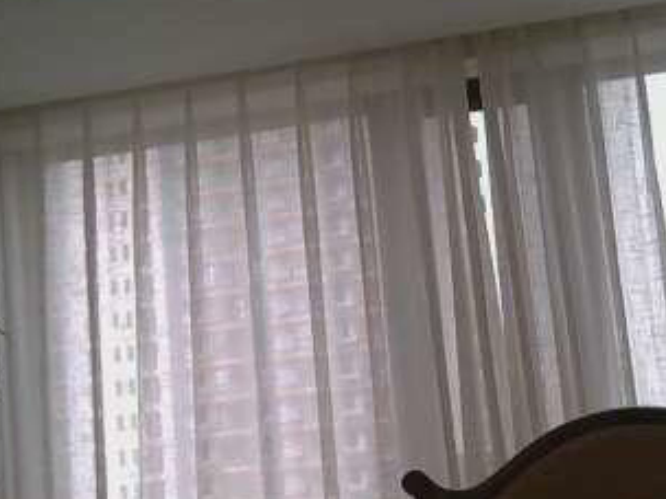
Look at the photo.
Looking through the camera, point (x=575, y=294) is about 2.64 meters away.
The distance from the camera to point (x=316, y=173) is 2.86 meters.
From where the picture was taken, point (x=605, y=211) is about 2.69 meters away.
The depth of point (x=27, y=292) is 2.95 meters.
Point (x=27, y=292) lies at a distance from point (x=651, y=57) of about 2.19 meters.
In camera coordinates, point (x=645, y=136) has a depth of 2.72 meters.
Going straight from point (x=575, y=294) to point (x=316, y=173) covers 0.91 meters.
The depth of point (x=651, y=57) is 2.78 meters.
